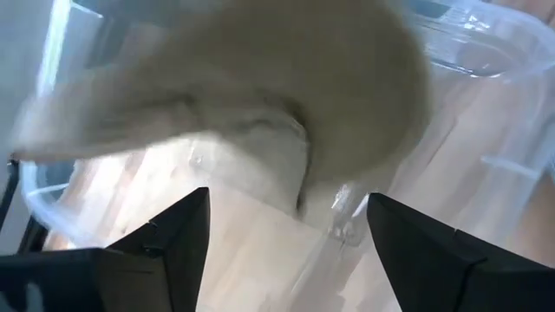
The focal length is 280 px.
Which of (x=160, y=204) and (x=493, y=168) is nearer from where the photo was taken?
(x=493, y=168)

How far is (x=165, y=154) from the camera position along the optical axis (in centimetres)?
32.7

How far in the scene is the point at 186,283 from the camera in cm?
7.8

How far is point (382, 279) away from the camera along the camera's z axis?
26.3cm

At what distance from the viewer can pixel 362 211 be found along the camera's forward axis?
10.39 inches

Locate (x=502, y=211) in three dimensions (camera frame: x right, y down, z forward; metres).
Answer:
(0.185, 0.044, 0.230)

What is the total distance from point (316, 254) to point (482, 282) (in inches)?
9.07

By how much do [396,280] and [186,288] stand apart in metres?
0.065

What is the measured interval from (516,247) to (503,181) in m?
0.055

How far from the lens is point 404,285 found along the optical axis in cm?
8.7

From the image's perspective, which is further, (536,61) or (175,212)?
(536,61)

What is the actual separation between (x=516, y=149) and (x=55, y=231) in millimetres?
547

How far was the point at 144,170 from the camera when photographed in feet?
1.108

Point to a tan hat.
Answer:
[286,95]

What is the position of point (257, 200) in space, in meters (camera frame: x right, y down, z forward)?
(-0.023, 0.044, 0.296)

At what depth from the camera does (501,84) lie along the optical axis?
0.224 m

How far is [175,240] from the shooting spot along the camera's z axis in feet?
0.220

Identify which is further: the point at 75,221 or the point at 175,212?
the point at 75,221
